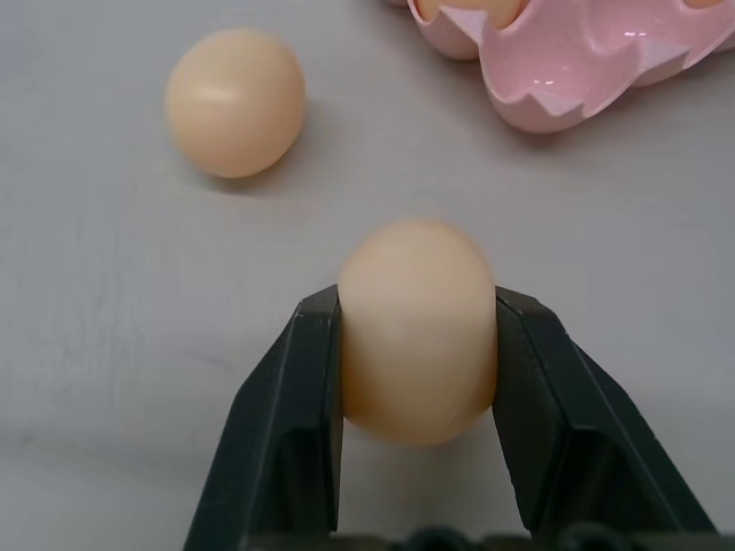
Q1. Give me the range from the camera to point (541,361).
A1. About 7.1 centimetres

Q2. Looking at this photo, what's the depth of point (211,102)?
A2. About 12.8 centimetres

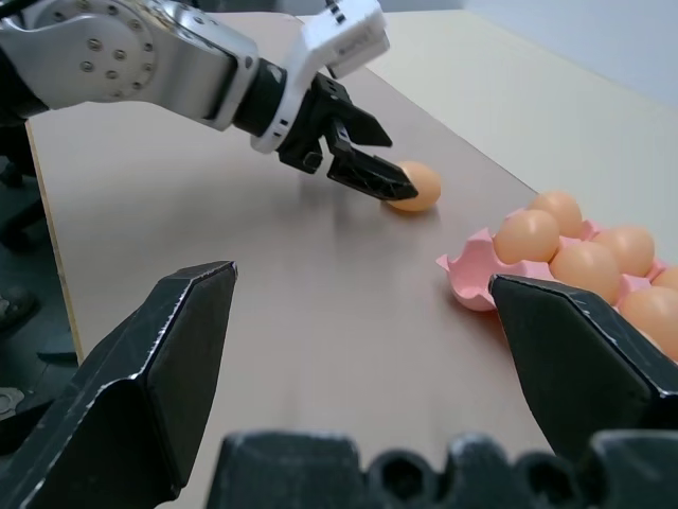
Q3. Give me the range from the camera to point (201,416).
A3. About 7.7 centimetres

Q4. Looking at this photo, what's the depth of point (250,120)?
A4. About 27.8 centimetres

